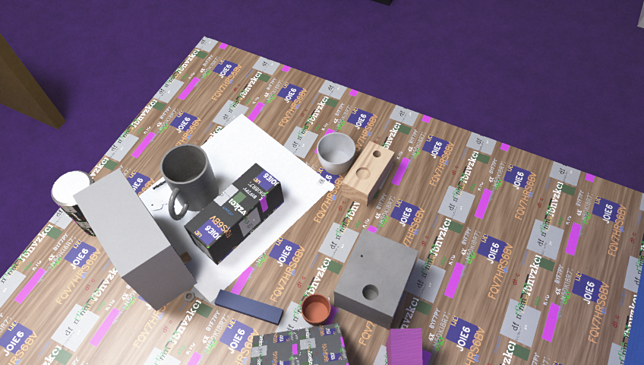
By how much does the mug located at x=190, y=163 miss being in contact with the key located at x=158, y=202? Around 0.9 centimetres.
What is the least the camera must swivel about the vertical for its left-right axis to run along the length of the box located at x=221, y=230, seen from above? Around 48 degrees.
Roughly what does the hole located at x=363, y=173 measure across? Around 2.6 centimetres.
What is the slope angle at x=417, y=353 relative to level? Around 34 degrees.
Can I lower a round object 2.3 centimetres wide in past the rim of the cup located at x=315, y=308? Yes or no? Yes.
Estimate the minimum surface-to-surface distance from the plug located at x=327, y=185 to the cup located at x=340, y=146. Around 1.7 centimetres.
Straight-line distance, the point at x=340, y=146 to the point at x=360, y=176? Around 8.7 centimetres.
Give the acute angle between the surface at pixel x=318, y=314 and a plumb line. Around 90 degrees.
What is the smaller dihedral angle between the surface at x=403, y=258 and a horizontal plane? Around 0 degrees.
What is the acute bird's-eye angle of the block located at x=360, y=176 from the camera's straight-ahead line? Around 34 degrees.
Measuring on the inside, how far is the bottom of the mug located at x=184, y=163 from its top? Around 9.5 centimetres.
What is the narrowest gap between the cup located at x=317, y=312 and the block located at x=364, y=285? Around 0.9 centimetres.
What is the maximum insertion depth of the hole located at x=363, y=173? Around 0.8 centimetres.
